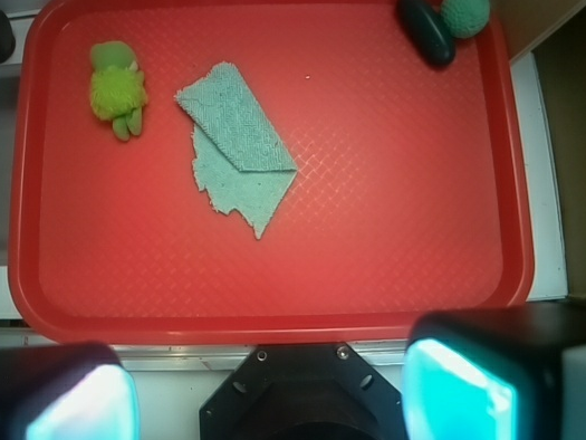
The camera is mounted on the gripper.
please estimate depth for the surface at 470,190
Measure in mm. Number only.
303
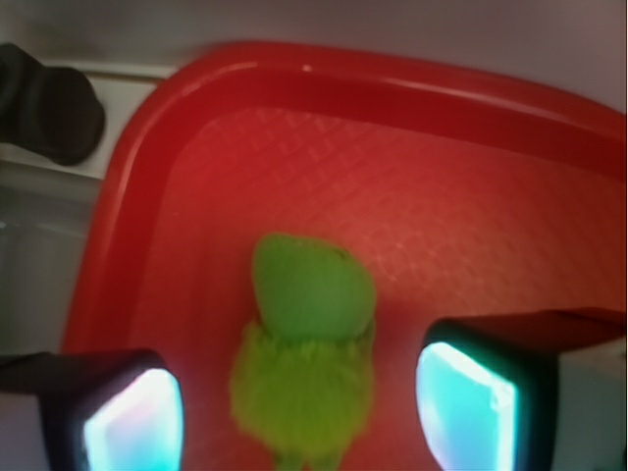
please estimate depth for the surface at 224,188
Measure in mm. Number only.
123
